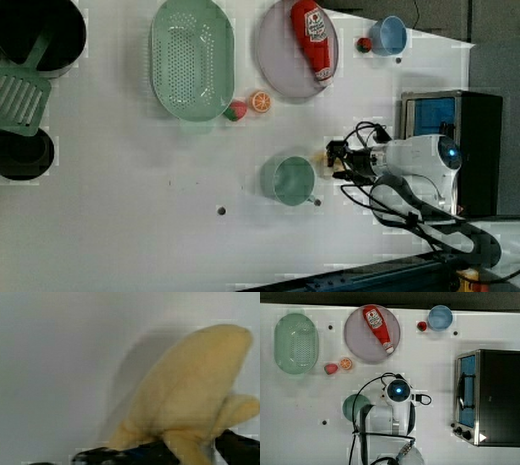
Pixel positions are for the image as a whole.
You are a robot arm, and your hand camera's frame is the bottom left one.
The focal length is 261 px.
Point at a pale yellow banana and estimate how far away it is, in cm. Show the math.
Position in the image: (192, 394)
Opposite edges: (175, 454), (243, 327)
Apparent span = √((243 − 175)² + (454 − 327)²) = 144 px
Physical span ≈ 7.8 cm
Depth = focal length × physical span ÷ apparent span = 261 × 7.8 ÷ 144 = 14.1 cm
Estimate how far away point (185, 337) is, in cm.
16.4
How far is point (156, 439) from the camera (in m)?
0.146
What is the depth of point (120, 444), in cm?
15.2
